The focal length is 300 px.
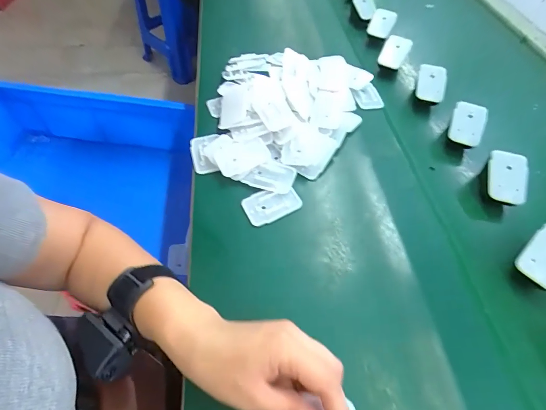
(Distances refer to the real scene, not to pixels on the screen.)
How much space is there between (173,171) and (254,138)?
437mm

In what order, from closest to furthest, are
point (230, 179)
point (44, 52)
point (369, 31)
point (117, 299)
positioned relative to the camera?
1. point (117, 299)
2. point (230, 179)
3. point (369, 31)
4. point (44, 52)

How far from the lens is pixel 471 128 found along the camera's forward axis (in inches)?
16.54

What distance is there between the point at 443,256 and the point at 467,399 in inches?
5.62

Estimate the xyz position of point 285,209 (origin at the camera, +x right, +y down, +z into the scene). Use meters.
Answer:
(0.015, 0.006, 0.370)

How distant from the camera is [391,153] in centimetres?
42.3

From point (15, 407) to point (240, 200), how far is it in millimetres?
261

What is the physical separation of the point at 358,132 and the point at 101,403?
1.426ft

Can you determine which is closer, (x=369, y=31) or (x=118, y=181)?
(x=369, y=31)

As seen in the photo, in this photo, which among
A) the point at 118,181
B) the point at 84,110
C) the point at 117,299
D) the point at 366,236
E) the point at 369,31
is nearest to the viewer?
the point at 117,299

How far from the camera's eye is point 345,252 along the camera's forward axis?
344 millimetres

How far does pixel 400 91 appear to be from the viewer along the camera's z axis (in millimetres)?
521

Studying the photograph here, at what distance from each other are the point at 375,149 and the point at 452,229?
0.465ft

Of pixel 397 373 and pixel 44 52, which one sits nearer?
pixel 397 373

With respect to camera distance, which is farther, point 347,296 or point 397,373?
point 347,296

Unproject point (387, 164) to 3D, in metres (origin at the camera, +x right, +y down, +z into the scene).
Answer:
(0.157, -0.056, 0.412)

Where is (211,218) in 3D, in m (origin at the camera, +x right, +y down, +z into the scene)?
(-0.076, 0.016, 0.371)

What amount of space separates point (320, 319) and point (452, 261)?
0.572 ft

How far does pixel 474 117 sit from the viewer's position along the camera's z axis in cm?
41.7

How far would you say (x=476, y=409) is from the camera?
0.911ft

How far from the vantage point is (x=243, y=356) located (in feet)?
0.668

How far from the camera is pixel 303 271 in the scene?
0.334m

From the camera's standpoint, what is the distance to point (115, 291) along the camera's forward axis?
0.262 metres
